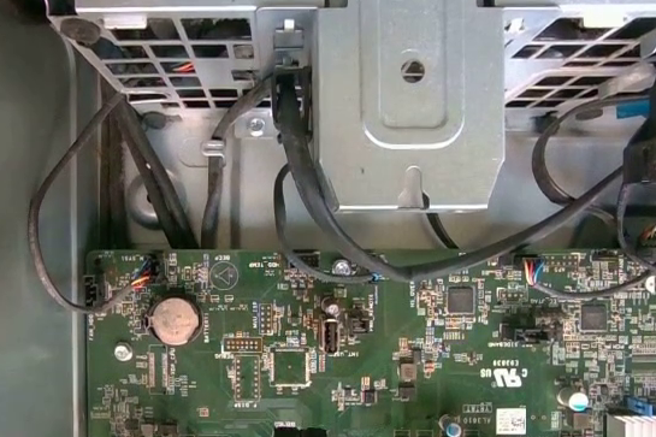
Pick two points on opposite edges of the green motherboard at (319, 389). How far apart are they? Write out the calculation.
Physical span ≈ 24.1 cm
Endpoints: (88, 380), (651, 404)
Apparent span = √((651 − 88)² + (404 − 380)²) = 564 px
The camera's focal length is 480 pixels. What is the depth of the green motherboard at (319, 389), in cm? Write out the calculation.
Distance from the camera = focal length × physical span / apparent span = 480 × 24.1 / 564 = 20.5 cm
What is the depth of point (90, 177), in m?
0.211
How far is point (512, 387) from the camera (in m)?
0.206
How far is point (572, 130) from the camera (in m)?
0.220
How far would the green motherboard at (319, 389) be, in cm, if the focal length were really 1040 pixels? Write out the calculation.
Distance from the camera = focal length × physical span / apparent span = 1040 × 24.1 / 564 = 44.4 cm
